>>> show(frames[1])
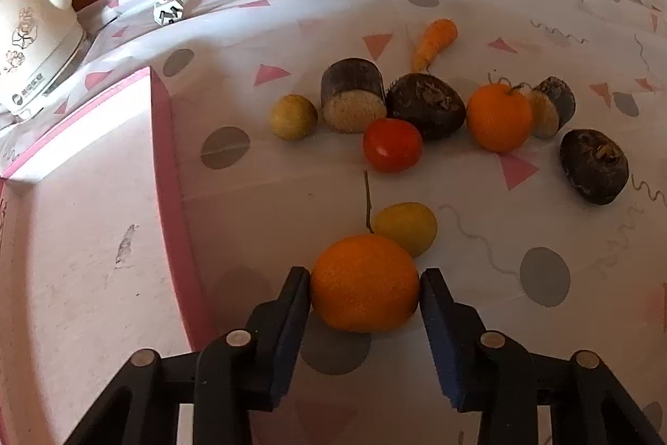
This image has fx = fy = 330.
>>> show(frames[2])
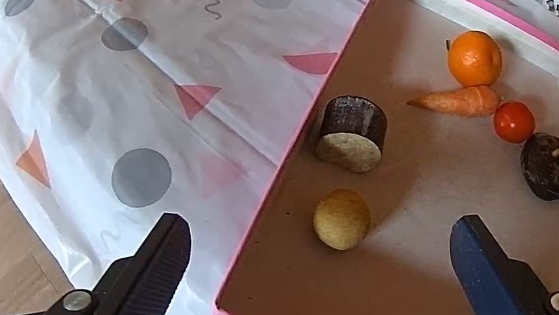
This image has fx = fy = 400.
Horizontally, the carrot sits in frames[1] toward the right.
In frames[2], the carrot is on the right.
